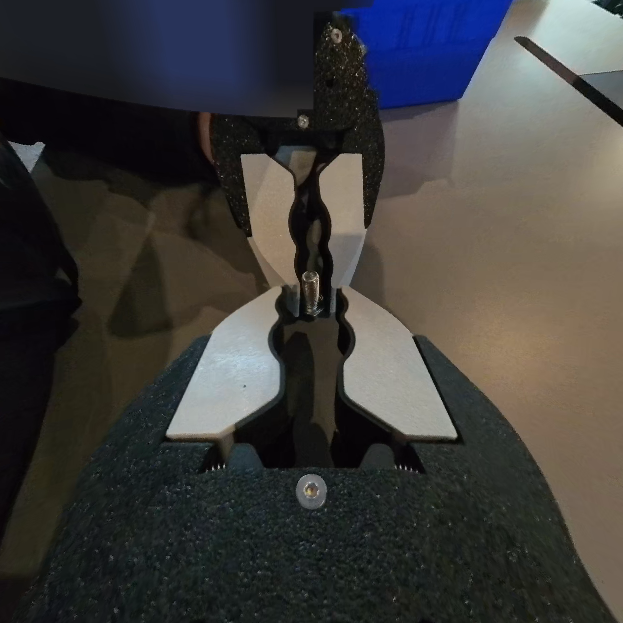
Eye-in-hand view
Input: Which one is farther, camera-wise: pixel (x=589, y=75) or pixel (x=344, y=182)?
Output: pixel (x=589, y=75)
Input: I'd like to know the distance between pixel (x=344, y=182) and pixel (x=23, y=573). Answer in inches. Just the number.
Output: 10
Input: Work out which of pixel (x=23, y=573) and pixel (x=563, y=543) is closer to the camera.
Output: pixel (x=563, y=543)
Input: Does pixel (x=618, y=141) sit beyond the 22in mark from the camera?
Output: No
Input: How far away does pixel (x=562, y=162) sit from the point where this was shot in inches? Just the number.
Output: 9
